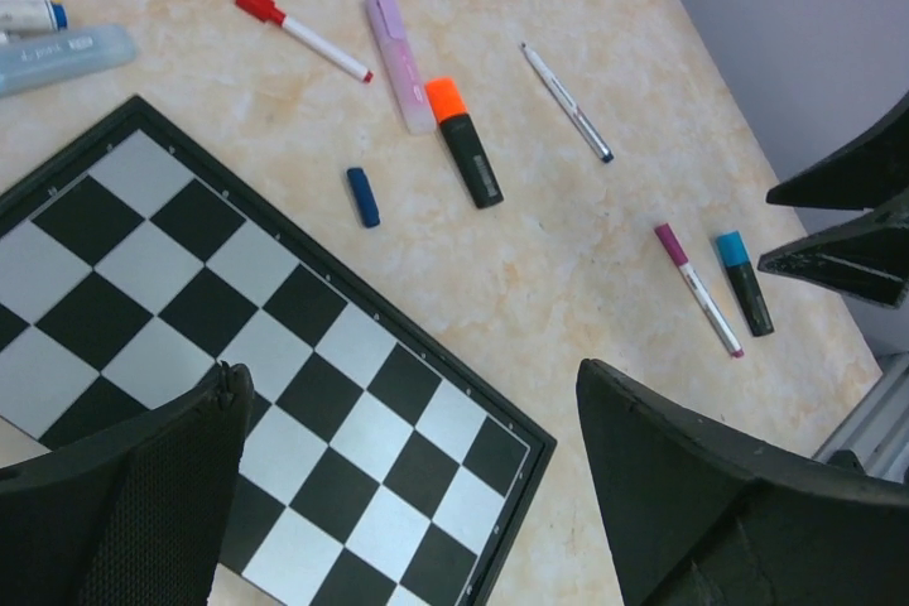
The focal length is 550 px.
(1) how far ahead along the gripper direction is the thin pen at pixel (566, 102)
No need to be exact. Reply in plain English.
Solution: The remaining forward travel before the fingers are even with the thin pen at pixel (566, 102) is 15 inches.
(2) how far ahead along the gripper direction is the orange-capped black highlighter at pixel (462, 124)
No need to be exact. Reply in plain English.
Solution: The remaining forward travel before the fingers are even with the orange-capped black highlighter at pixel (462, 124) is 11 inches.
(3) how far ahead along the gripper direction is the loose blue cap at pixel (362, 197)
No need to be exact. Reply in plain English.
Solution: The remaining forward travel before the fingers are even with the loose blue cap at pixel (362, 197) is 8 inches.
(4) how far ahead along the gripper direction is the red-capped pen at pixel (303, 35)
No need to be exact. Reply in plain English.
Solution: The remaining forward travel before the fingers are even with the red-capped pen at pixel (303, 35) is 12 inches.
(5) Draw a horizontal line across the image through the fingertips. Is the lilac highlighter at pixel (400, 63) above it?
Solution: Yes.
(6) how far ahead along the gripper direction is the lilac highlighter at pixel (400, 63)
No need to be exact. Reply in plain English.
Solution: The remaining forward travel before the fingers are even with the lilac highlighter at pixel (400, 63) is 13 inches.
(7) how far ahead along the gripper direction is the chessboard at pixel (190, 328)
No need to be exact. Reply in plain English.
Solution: The remaining forward travel before the fingers are even with the chessboard at pixel (190, 328) is 3 inches.
